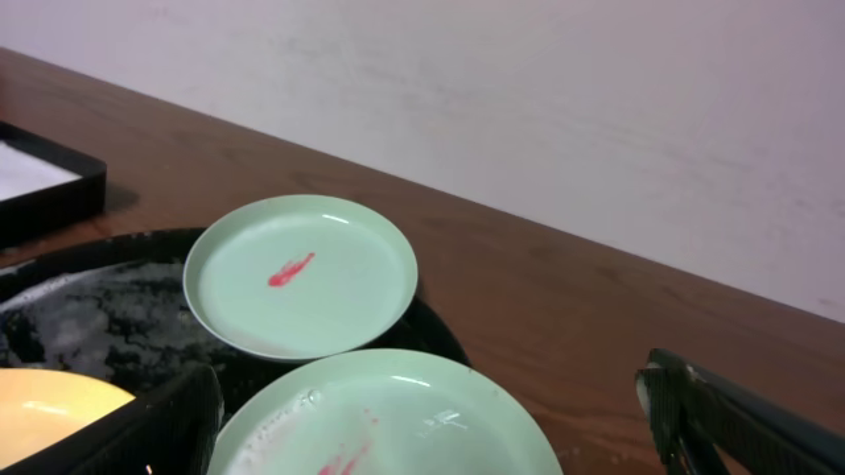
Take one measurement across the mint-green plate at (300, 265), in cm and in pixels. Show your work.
Physical size ≈ 18.3 cm
Edges: (184, 278), (416, 278)
Size in the image = 416 − 184 = 232 px
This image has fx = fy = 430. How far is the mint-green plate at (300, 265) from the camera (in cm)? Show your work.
Distance from the camera = focal length × physical size / size in the image = 430 × 18.3 / 232 = 33.9 cm
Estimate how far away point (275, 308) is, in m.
0.334
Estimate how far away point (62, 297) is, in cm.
31.1
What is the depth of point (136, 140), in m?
0.561
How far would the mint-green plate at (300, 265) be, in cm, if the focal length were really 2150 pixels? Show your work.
Distance from the camera = focal length × physical size / size in the image = 2150 × 18.3 / 232 = 169.6 cm
